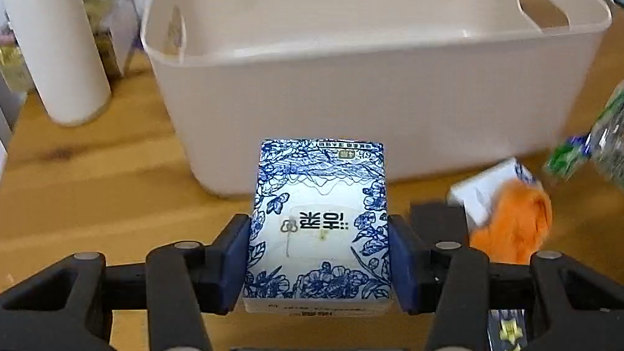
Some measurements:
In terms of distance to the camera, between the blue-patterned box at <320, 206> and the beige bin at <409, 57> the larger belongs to the beige bin.
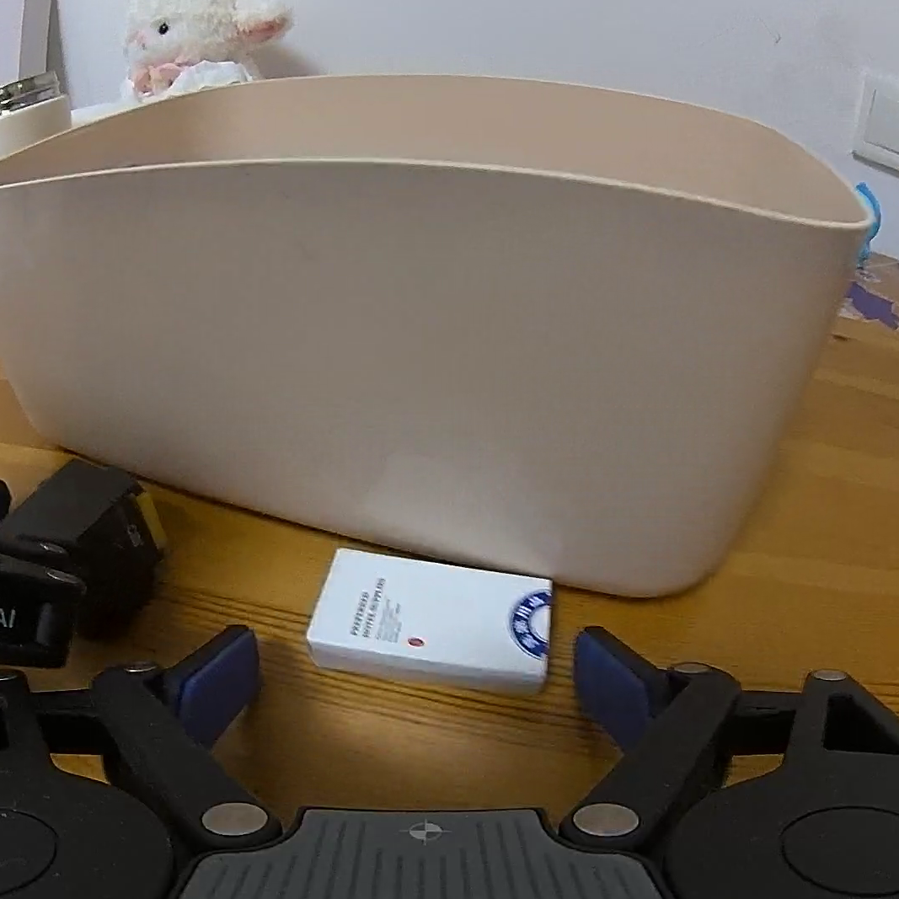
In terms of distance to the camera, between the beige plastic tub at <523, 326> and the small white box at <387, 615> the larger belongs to the small white box.
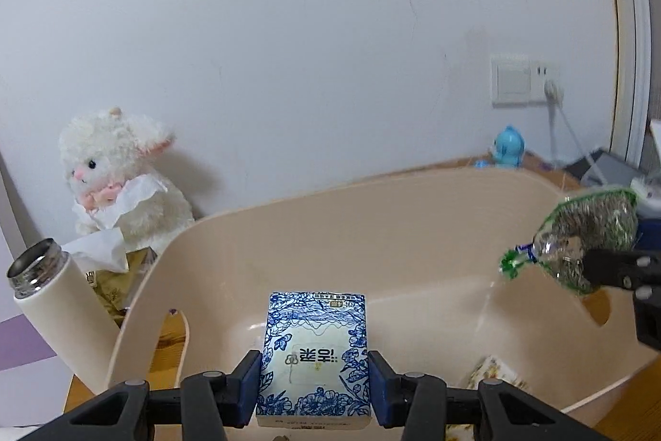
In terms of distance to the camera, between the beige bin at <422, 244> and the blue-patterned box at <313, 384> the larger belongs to the beige bin.
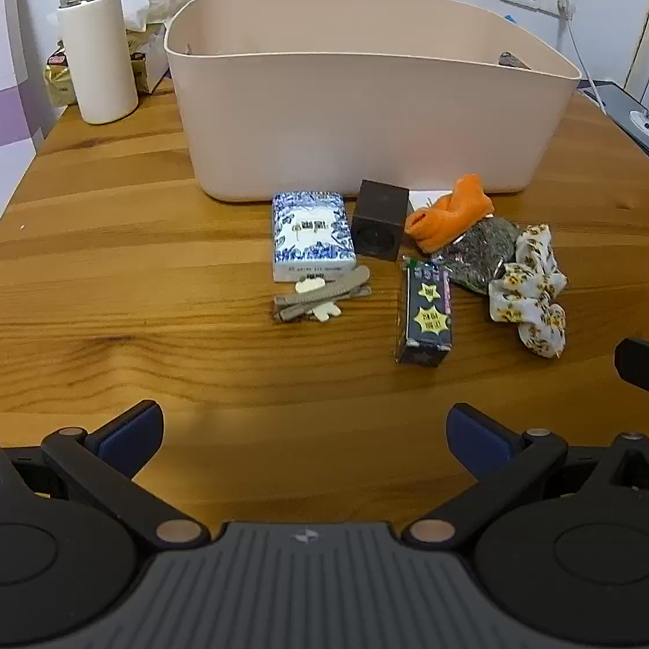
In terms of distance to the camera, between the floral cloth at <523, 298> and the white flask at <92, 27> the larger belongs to the white flask.
